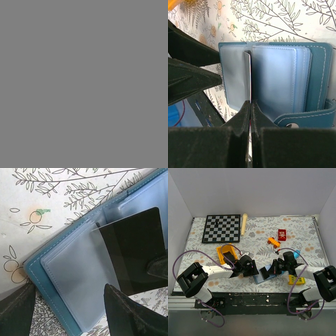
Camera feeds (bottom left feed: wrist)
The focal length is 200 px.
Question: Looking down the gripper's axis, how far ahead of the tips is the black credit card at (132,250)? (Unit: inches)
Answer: approximately 1.3 inches

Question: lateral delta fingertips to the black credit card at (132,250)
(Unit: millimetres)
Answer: right 53 millimetres

